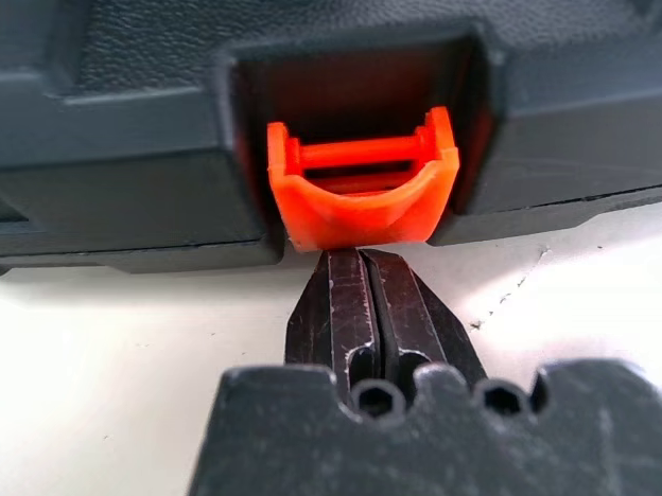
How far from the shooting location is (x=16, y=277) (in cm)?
11.3

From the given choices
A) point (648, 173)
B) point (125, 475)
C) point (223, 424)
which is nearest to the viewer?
point (223, 424)

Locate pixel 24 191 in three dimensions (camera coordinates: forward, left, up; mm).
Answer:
(60, 45, 8)

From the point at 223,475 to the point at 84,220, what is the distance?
0.05 metres

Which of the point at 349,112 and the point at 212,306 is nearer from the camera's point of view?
the point at 349,112

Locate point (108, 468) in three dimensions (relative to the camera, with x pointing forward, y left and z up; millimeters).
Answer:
(94, 50, -50)

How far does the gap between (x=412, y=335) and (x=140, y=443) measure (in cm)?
7.2

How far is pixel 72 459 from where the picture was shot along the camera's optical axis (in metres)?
0.10

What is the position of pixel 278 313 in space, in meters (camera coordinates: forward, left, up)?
(0.105, 0.013, -0.016)

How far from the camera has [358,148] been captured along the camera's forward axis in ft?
0.21

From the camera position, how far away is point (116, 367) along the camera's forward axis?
10.3 centimetres

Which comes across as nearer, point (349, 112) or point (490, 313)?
point (349, 112)

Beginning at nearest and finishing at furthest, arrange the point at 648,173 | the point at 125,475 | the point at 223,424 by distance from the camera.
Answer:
the point at 223,424
the point at 648,173
the point at 125,475

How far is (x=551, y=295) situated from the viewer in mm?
104

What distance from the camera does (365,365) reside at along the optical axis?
2.48 inches

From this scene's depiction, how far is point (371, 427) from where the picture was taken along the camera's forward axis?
46 millimetres

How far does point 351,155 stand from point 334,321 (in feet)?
0.09

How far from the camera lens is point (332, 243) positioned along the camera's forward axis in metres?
0.07

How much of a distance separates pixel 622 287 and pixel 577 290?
0.44 inches

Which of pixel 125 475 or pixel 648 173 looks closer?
pixel 648 173

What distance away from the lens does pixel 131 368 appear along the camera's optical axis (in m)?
0.10

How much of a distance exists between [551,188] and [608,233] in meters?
0.05

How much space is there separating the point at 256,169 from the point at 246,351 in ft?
0.17
